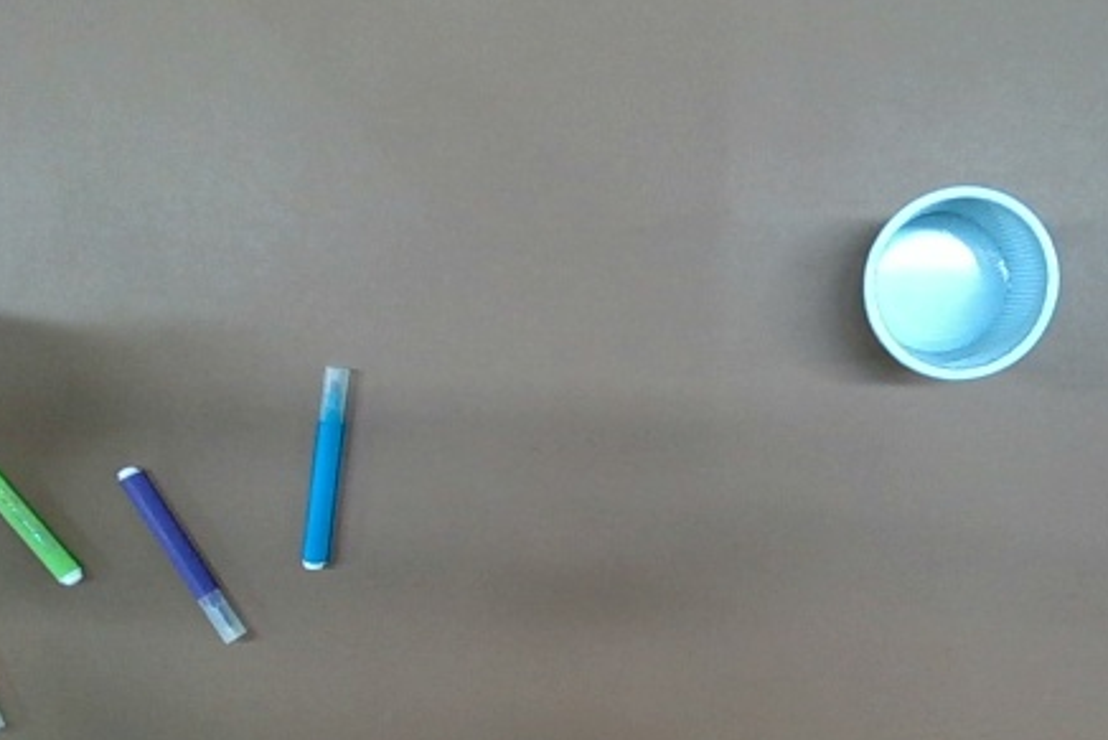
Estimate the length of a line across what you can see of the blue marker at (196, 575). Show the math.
True size ≈ 13.0 cm
Endpoints: (127, 469), (237, 637)
Apparent size = √((237 − 127)² + (637 − 469)²) = 201 px
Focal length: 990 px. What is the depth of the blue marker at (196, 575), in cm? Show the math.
Depth = focal length × true size ÷ apparent size = 990 × 13.0 ÷ 201 = 64.0 cm
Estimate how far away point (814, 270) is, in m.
0.565
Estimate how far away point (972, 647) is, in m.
0.597
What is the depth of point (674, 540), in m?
0.609
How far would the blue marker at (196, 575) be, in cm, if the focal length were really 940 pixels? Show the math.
Depth = focal length × true size ÷ apparent size = 940 × 13.0 ÷ 201 = 60.8 cm
